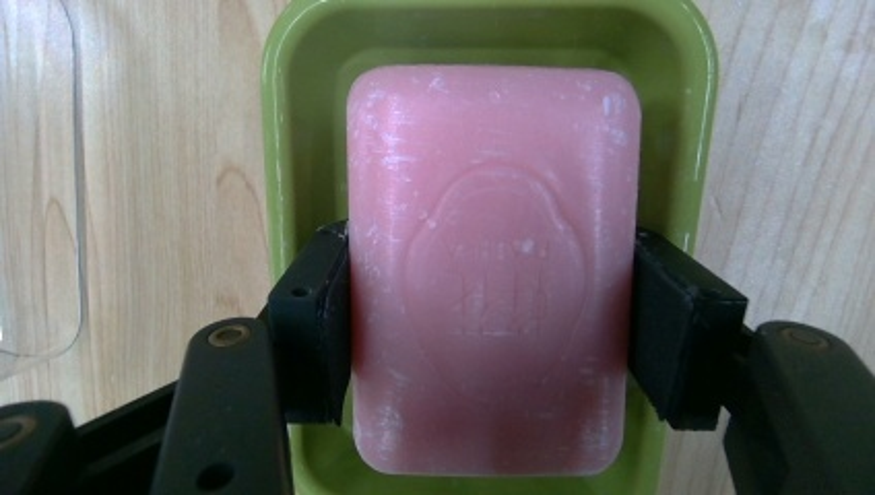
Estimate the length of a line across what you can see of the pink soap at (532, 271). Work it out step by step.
Actual span ≈ 4.7 cm
Opposite edges: (353, 271), (630, 271)
Span in the image = 630 - 353 = 277 px
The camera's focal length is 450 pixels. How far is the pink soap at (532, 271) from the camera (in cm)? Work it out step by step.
Depth = focal length * actual span / span in the image = 450 * 4.7 / 277 = 7.6 cm
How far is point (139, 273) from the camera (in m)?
0.144
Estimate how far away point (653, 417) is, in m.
0.093
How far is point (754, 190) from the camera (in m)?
0.118
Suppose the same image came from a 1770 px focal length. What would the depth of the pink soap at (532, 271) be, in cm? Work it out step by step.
Depth = focal length * actual span / span in the image = 1770 * 4.7 / 277 = 30.0 cm
